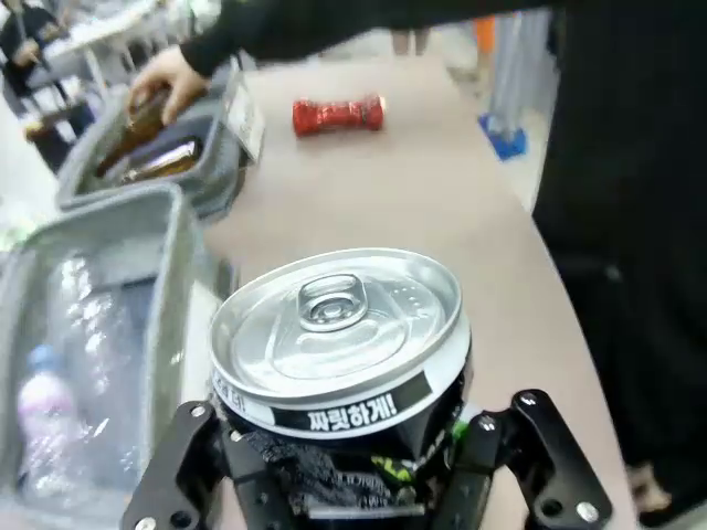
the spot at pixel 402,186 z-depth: 18.1 inches
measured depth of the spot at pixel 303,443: 3.6 inches
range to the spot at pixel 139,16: 61.9 inches
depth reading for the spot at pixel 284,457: 3.8 inches
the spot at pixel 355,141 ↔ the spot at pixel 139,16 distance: 75.9 inches
